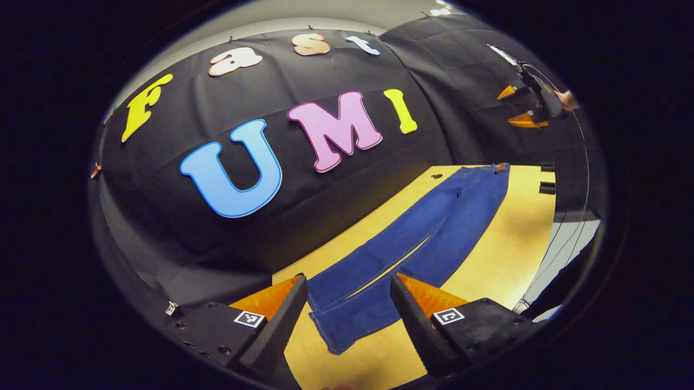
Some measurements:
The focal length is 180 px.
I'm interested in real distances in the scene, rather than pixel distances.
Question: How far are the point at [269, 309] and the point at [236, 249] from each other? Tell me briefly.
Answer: Just about 610 mm.

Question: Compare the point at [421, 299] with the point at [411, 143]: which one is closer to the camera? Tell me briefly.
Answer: Going with the point at [421, 299].

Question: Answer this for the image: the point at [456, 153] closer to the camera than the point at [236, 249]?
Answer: no

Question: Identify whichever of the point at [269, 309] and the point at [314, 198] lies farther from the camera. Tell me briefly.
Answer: That's the point at [314, 198].

